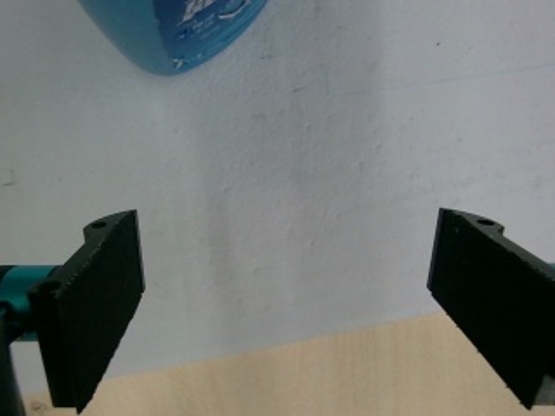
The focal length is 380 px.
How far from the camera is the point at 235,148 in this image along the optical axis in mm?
176

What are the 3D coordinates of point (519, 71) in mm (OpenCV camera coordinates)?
(123, -70, 203)

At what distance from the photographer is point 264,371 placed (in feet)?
0.64

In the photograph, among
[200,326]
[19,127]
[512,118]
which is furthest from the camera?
[512,118]

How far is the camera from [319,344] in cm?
20.1

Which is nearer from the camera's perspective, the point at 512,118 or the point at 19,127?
the point at 19,127

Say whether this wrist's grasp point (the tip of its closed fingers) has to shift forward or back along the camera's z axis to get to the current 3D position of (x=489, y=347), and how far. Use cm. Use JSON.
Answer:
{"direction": "back", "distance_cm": 2.9}

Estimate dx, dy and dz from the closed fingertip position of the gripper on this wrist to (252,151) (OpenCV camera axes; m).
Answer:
(-0.011, -0.033, 0.065)

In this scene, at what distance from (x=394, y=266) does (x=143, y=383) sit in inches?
5.58

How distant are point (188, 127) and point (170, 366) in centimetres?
11.8

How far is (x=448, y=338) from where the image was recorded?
0.22 m

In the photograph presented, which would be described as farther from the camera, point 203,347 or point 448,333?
point 448,333

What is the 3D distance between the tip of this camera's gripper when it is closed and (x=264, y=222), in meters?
0.07

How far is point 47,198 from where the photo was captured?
16.1cm

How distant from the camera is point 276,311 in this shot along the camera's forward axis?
0.629ft

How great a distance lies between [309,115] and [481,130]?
0.302 ft

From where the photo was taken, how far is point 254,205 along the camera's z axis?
7.15 inches

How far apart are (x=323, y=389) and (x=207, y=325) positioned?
0.244ft

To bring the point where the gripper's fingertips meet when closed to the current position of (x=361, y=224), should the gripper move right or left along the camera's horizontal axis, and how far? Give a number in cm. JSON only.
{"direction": "right", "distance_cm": 4.3}

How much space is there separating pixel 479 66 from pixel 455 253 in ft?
0.47

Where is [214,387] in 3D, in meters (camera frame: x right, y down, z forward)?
(-0.033, 0.093, 0.192)

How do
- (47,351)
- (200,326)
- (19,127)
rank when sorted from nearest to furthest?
(47,351)
(19,127)
(200,326)

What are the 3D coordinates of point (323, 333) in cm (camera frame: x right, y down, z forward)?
(2.4, 6.6, 19.9)

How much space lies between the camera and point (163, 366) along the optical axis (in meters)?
0.18

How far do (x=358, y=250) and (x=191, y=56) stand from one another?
0.12 metres

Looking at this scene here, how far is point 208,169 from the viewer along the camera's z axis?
174 mm
